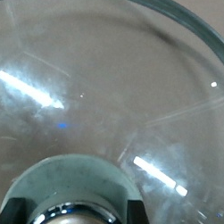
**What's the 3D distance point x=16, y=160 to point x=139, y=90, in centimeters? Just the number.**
9.0

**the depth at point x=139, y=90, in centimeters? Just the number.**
21.7

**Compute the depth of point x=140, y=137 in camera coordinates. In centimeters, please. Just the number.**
22.2

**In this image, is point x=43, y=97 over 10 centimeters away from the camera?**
Yep.

